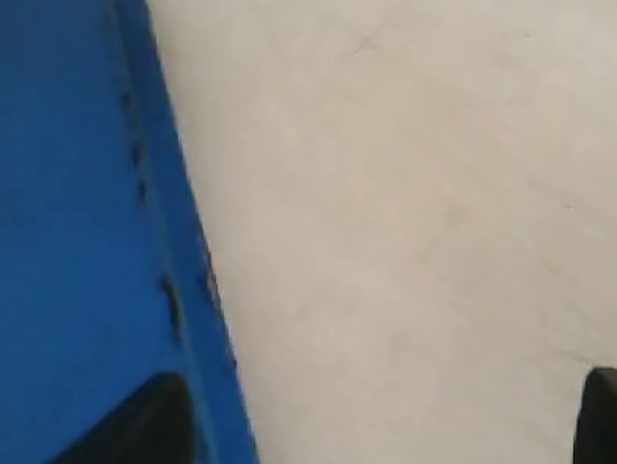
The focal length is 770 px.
Does the TCP fall short of the binder near <13, 220> after 0.05 m along its heading? Answer yes or no.
Answer: yes
For alignment with the binder near <13, 220>, what lateral step should the arm take?
Answer: left: 0.088 m
In the wrist image, what vertical offset does the binder near <13, 220> have from the end effector's pointing axis?
Answer: up: 0.006 m
